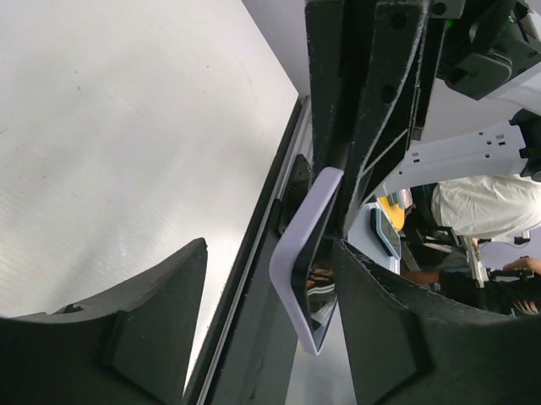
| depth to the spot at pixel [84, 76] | 12.5 in |
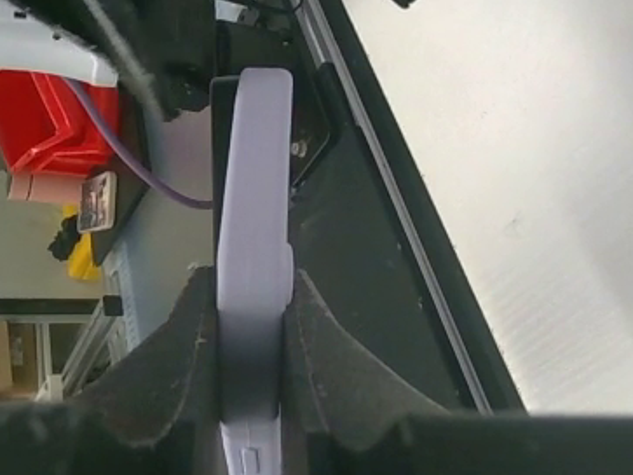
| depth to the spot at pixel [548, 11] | 13.6 in |
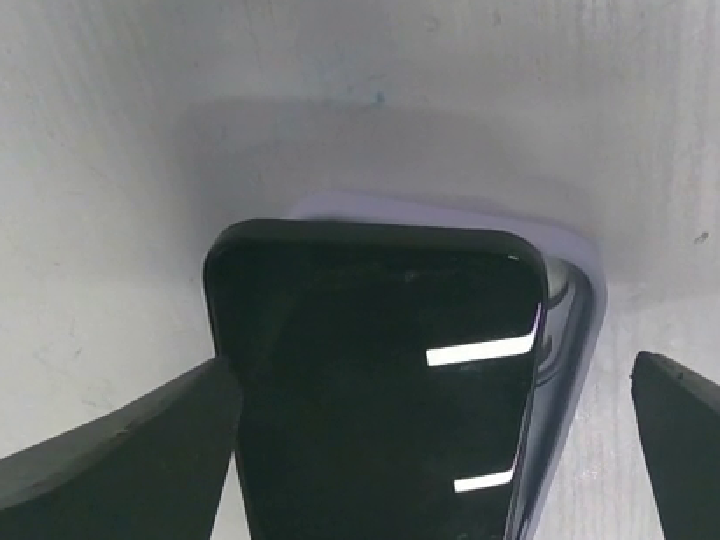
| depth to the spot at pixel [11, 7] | 5.8 in |
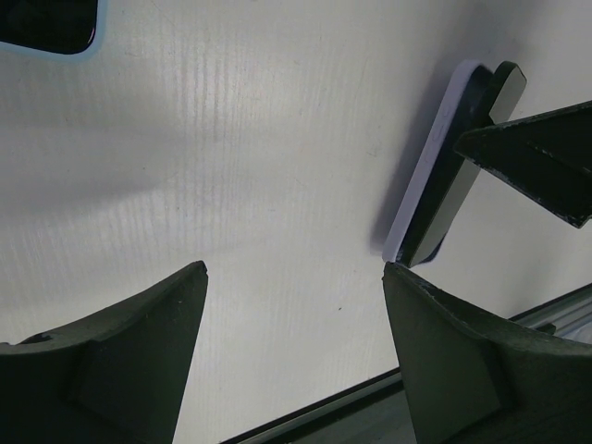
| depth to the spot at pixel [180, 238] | 7.6 in |
